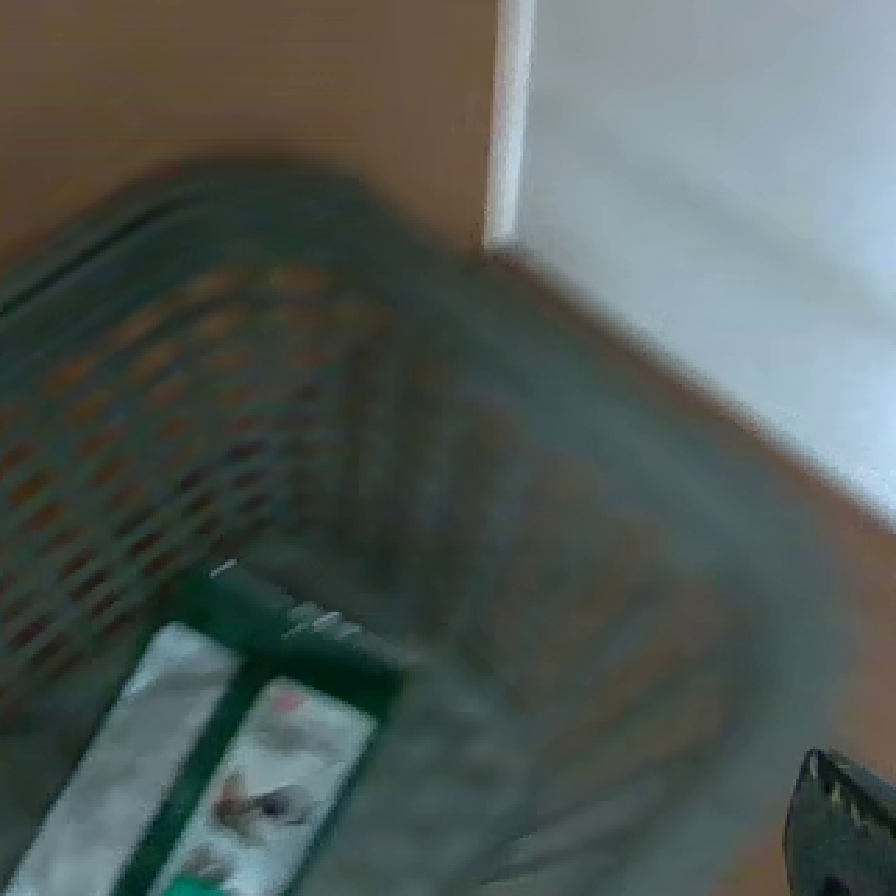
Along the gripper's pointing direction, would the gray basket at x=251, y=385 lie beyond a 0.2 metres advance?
Yes

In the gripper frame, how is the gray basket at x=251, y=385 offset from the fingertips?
Move 53 millimetres left, 71 millimetres down and 350 millimetres forward.

